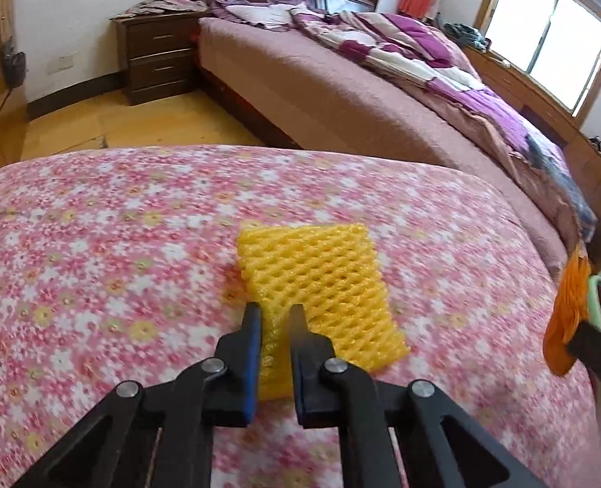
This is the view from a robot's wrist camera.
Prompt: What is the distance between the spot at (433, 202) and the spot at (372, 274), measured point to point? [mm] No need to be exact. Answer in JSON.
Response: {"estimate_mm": 131}

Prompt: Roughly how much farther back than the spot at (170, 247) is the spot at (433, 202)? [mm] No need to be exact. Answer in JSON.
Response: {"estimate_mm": 86}

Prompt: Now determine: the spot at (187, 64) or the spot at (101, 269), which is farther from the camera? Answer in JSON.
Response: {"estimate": "spot at (187, 64)"}

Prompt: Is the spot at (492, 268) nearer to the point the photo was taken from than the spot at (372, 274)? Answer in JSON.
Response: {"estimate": false}

